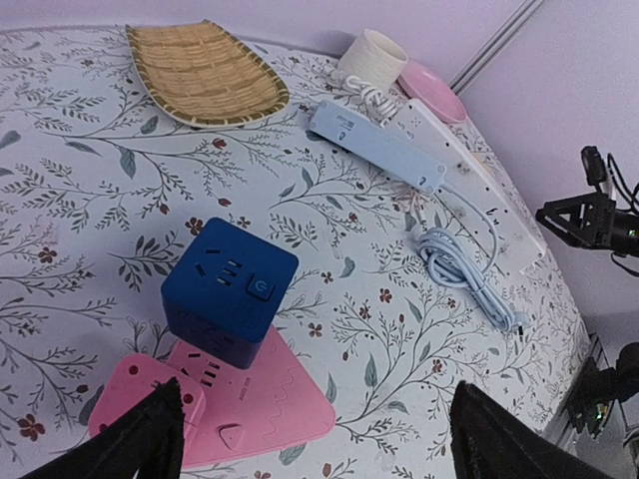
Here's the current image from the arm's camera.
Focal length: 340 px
Calling sorted(objects, key=lambda o: o.y) on pixel coordinates with y pointing down, which is last, the blue cube at (231, 300) or the pink triangular socket?
the pink triangular socket
In top-left-origin pixel coordinates, would checking whether the y of the pink triangular socket exceeds the y of the blue cube at (231, 300) return true?
yes
